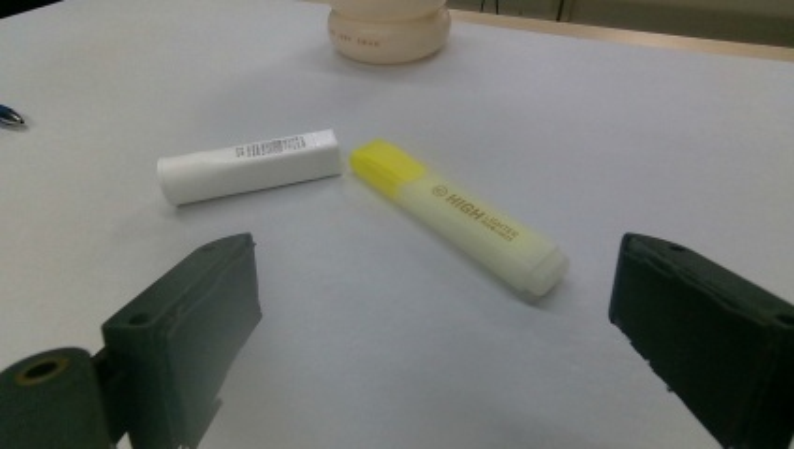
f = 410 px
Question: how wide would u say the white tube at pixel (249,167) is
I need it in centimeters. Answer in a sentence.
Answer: In reality, the white tube at pixel (249,167) is 2.2 cm wide.

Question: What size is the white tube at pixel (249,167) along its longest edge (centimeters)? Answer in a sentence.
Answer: Tip to tip, the white tube at pixel (249,167) measures about 8.6 cm.

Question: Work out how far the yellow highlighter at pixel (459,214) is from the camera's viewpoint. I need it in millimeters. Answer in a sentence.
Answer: Measured from the camera, the yellow highlighter at pixel (459,214) is 177 mm away.

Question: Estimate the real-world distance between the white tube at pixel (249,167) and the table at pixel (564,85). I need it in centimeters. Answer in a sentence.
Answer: The white tube at pixel (249,167) and the table at pixel (564,85) sit about 22.4 cm from each other.

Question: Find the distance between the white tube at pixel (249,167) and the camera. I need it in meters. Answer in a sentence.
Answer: The white tube at pixel (249,167) has a depth from the camera of 0.201 m.

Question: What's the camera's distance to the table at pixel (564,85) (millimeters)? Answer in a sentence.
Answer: The camera sees the table at pixel (564,85) at a depth of 290 mm.

